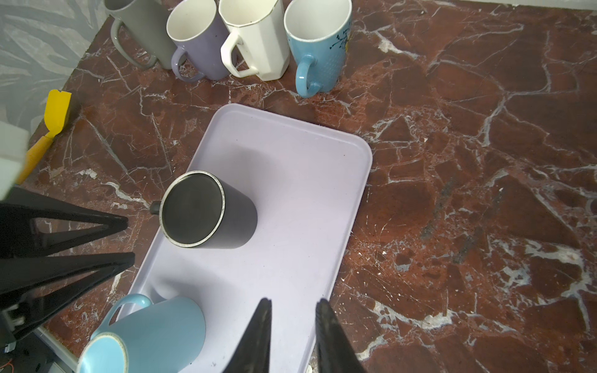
From the camera's view, to catch the black mug at pixel (196, 227) before it topples sideways into the light blue mug at pixel (318, 21), put the support on its right or left side? right
Taking x as the pixel column, increasing rightward, which object would argmin over x return: the light blue mug at pixel (318, 21) or the purple mug at pixel (196, 24)? the purple mug
If the purple mug at pixel (196, 24) switched sides relative to the gripper, would it end up on the camera's right? yes
With +z pointing forward from the camera, does the purple mug at pixel (196, 24) have the lesser z coordinate compared with the black mug at pixel (196, 227)? no
Would a gripper entering from the right border of the photo reach the black mug at pixel (196, 227) sooner than one entering from the left border? no
